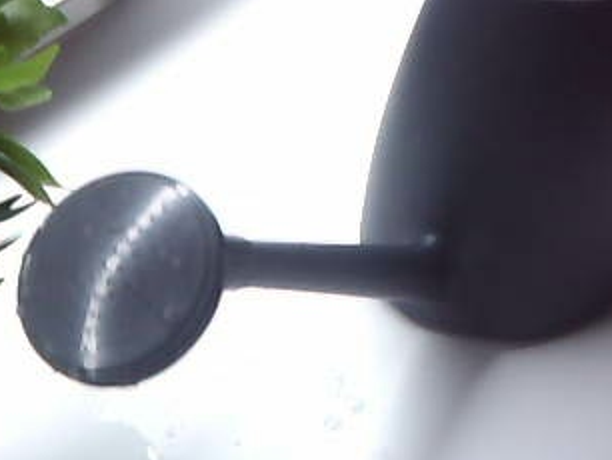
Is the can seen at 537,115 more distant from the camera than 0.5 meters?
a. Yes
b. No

b.

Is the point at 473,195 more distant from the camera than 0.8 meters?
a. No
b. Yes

a.

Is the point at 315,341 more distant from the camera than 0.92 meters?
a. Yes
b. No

b.

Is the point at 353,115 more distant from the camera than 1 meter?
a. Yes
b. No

b.

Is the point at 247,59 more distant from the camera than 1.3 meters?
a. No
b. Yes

a.

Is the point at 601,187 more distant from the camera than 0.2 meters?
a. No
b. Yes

b.

